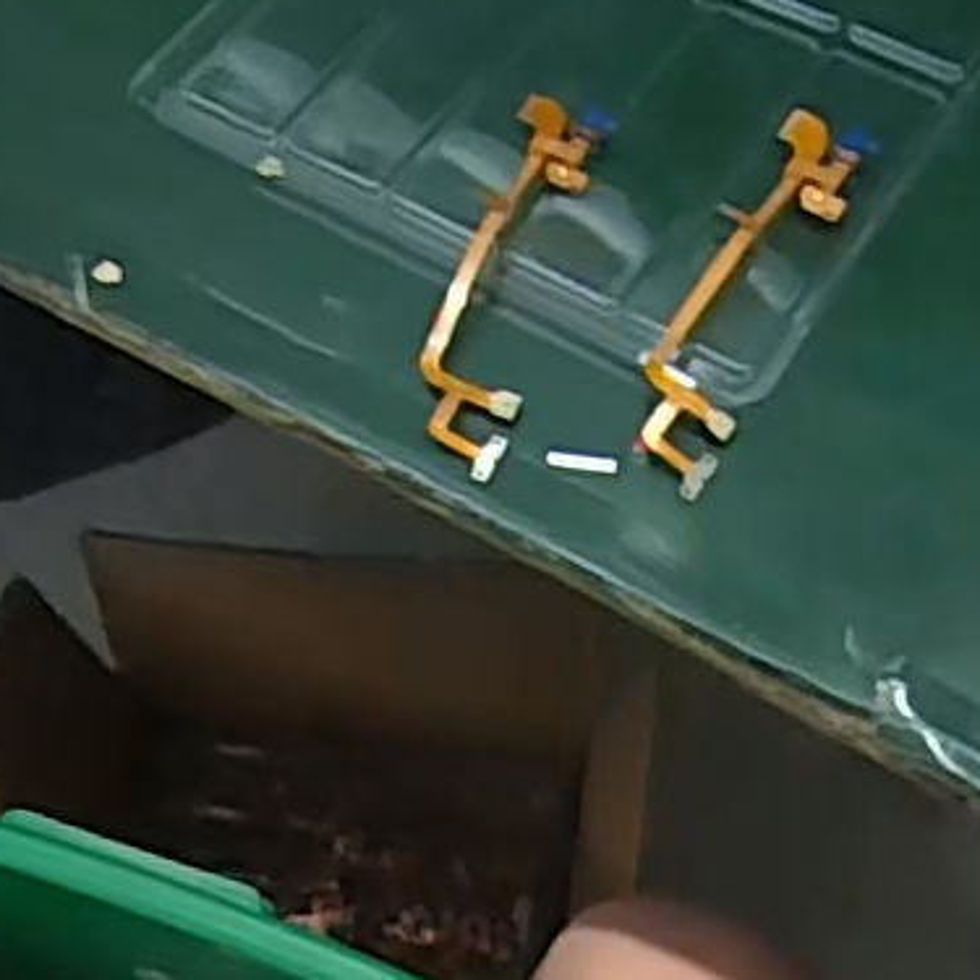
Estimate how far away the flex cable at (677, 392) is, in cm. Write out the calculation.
Edge pixels: (825, 119), (657, 459)
Actual size ≈ 10.5 cm
Apparent size = √((825 - 657)² + (459 - 119)²) = 379 px
Focal length ≈ 1530 px
Depth = focal length · actual size / apparent size = 1530 · 10.5 / 379 = 42.4 cm
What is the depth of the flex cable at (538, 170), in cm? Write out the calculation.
Edge pixels: (553, 98), (450, 451)
Actual size ≈ 10.4 cm
Apparent size = √((553 - 450)² + (451 - 98)²) = 368 px
Depth = focal length · actual size / apparent size = 1530 · 10.4 / 368 = 43.2 cm
